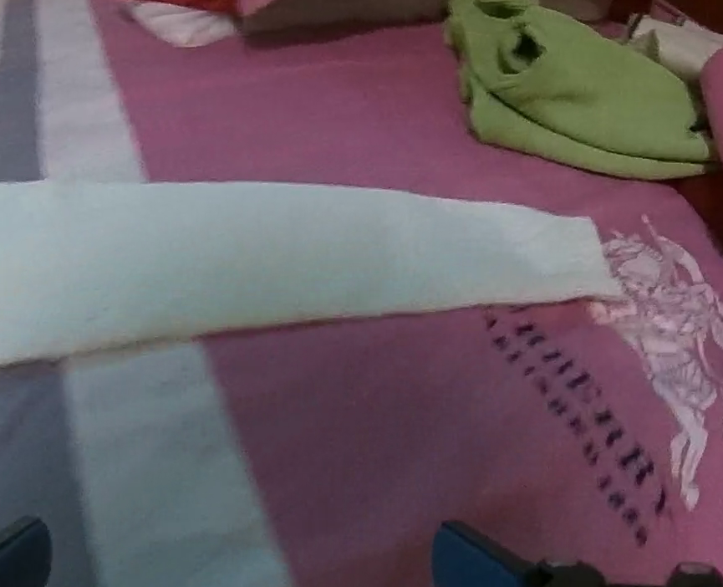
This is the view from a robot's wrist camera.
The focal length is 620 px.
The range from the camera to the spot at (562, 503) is 227 millimetres.
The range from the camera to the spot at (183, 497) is 212 millimetres.
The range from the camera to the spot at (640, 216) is 388 millimetres.
